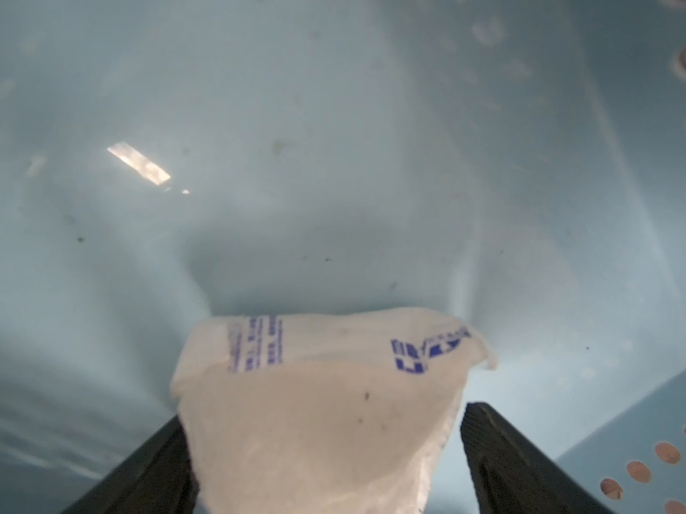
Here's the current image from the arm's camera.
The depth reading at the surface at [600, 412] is one hundred forty-six millimetres.
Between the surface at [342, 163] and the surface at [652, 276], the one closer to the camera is the surface at [342, 163].
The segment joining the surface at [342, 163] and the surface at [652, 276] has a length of one hundred twenty millimetres.
